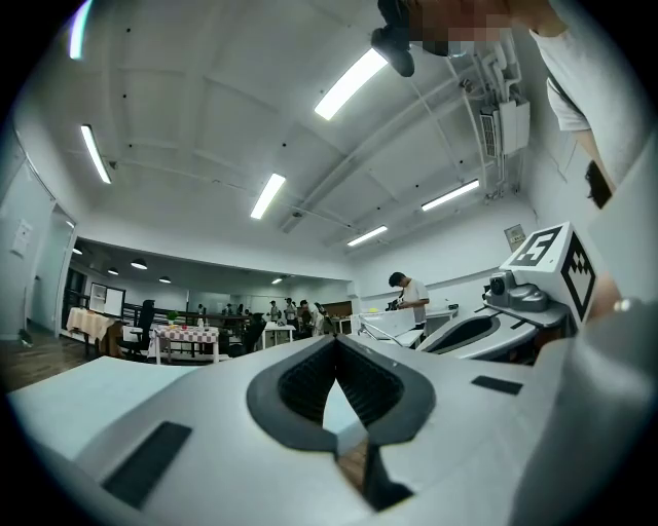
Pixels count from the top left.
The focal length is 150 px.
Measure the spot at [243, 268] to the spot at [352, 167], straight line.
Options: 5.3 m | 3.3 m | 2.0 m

3.3 m

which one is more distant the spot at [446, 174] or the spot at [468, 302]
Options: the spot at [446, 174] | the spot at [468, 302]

the spot at [468, 302]

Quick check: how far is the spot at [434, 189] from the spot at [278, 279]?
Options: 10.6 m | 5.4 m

5.4 m

